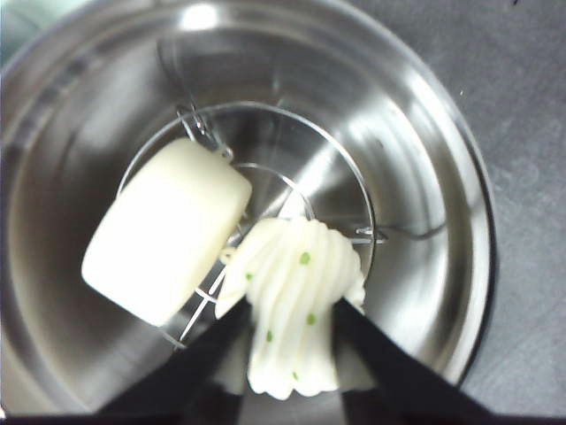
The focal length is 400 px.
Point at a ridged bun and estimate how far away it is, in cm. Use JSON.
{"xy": [296, 302], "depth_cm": 10.9}
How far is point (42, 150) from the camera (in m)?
0.124
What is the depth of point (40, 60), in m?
0.109
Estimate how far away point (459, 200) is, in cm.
17.2
